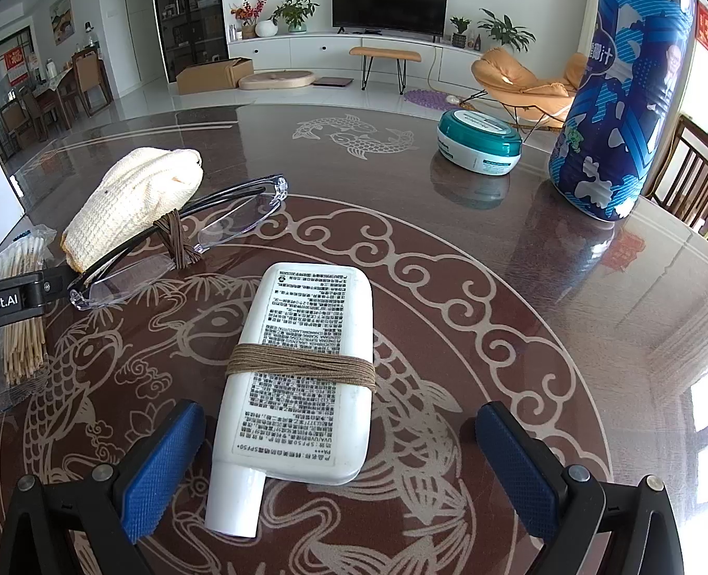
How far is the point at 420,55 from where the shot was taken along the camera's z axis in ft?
6.565

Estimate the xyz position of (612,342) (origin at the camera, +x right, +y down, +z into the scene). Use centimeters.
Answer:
(14.8, 2.8, 13.7)

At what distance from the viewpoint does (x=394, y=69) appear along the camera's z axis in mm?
2069

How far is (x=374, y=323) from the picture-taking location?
13.9 cm

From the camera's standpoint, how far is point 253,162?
0.232 meters

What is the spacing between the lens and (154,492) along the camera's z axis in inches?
2.37

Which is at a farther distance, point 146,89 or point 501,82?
point 146,89

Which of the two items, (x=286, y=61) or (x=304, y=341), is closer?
(x=304, y=341)

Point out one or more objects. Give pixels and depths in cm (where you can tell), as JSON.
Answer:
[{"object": "round teal-and-white jar", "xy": [479, 141], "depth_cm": 21.6}, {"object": "tall blue patterned bottle", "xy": [620, 89]}]

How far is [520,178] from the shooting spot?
24.1cm

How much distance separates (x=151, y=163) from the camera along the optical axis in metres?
0.160

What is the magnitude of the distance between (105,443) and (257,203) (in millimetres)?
160

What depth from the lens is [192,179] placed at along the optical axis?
0.177m

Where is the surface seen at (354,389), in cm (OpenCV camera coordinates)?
(0.0, 3.3, 10.0)

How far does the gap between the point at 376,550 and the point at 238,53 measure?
10.322 ft

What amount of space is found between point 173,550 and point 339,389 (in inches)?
3.51

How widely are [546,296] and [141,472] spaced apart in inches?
7.58

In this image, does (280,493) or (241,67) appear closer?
(280,493)
